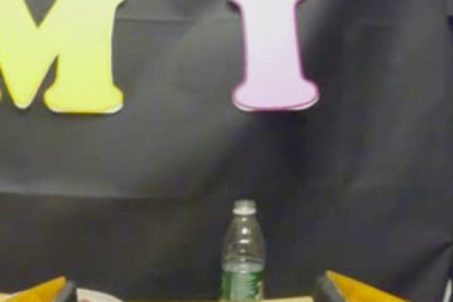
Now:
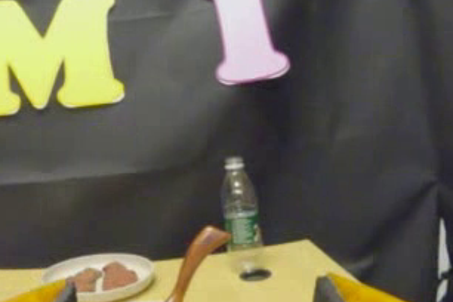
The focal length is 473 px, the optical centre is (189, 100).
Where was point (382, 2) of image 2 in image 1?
[425, 37]
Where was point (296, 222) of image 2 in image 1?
[298, 273]
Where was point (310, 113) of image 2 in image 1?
[329, 154]
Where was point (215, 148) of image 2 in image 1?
[220, 182]
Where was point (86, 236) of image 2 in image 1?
[56, 263]
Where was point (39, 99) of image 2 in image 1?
[22, 97]
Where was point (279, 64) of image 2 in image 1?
[306, 94]
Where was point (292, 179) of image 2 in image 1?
[297, 223]
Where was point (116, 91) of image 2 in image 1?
[113, 99]
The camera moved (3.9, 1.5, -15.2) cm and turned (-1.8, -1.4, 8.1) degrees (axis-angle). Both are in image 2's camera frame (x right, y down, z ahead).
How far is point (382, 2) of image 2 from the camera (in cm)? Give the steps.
In image 1: (425, 37)
Lens distortion: too large to triangulate
Depth ≈ 109.2 cm
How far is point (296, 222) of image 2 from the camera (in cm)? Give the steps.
In image 1: (298, 273)
Lens distortion: too large to triangulate
Depth ≈ 108.4 cm
